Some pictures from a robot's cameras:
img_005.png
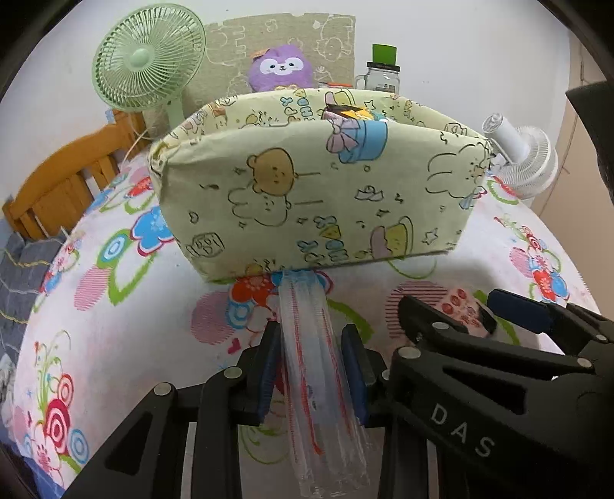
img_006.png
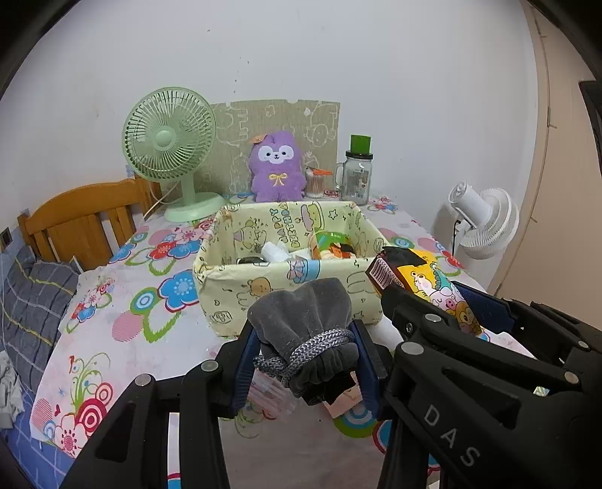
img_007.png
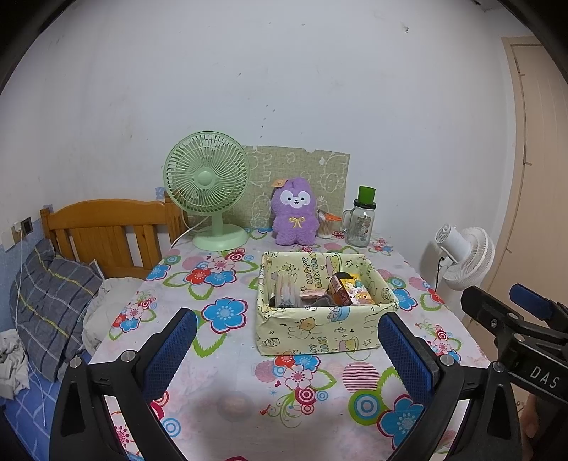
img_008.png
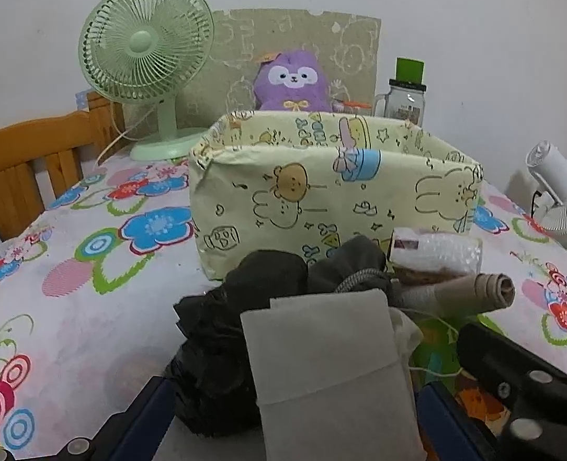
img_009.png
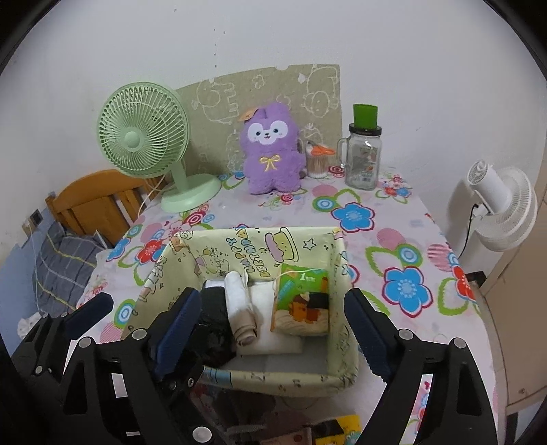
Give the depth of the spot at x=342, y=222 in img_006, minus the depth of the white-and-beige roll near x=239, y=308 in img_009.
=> 5.1 inches
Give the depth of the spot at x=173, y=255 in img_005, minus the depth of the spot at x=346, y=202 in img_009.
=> -9.0 inches
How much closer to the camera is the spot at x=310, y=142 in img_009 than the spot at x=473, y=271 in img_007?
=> 3.2 inches
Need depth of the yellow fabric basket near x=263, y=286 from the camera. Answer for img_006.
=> 7.8 inches
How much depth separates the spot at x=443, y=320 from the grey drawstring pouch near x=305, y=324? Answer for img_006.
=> 0.9 inches
